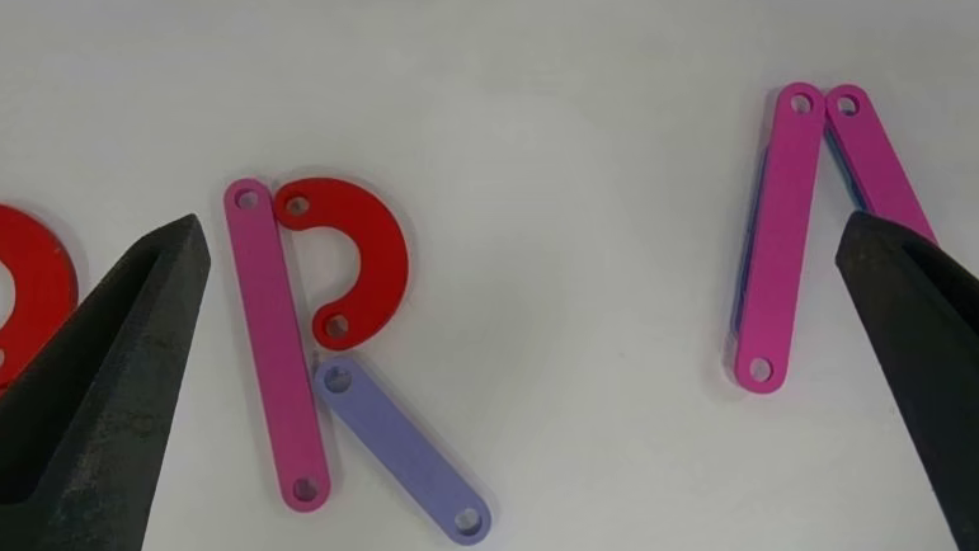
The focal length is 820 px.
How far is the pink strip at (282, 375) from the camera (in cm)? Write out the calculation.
Physical size ≈ 13.1 cm
Opposite edges: (244, 179), (309, 510)
Apparent size = √((309 − 244)² + (510 − 179)²) = 337 px
Distance from the camera = focal length × physical size / apparent size = 820 × 13.1 / 337 = 31.9 cm
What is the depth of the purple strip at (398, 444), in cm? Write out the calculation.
Physical size ≈ 8.9 cm
Opposite edges: (323, 361), (482, 537)
Apparent size = √((482 − 323)² + (537 − 361)²) = 237 px
Distance from the camera = focal length × physical size / apparent size = 820 × 8.9 / 237 = 30.8 cm
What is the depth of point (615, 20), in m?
0.361
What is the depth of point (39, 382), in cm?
8.6
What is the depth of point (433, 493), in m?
0.305
